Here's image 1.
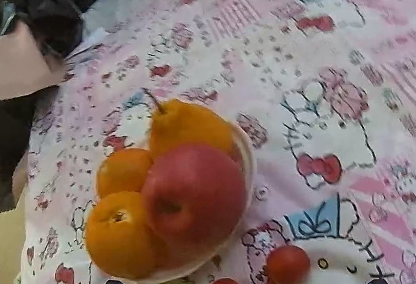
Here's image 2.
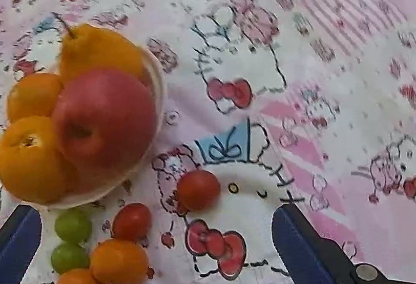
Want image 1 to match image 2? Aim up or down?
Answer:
down
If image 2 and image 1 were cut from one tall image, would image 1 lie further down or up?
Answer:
up
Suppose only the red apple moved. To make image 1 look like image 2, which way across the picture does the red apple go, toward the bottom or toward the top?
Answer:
toward the top
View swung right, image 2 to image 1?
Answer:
no
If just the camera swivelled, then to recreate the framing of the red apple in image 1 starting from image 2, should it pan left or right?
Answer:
left
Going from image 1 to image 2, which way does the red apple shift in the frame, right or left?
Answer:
left
